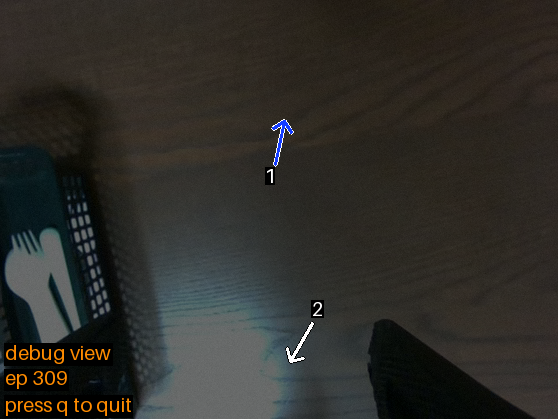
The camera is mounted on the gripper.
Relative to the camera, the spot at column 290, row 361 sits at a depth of 38.1 cm.
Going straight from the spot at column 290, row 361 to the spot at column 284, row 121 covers 23.7 cm.
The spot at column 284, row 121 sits 36.0 cm from the camera.
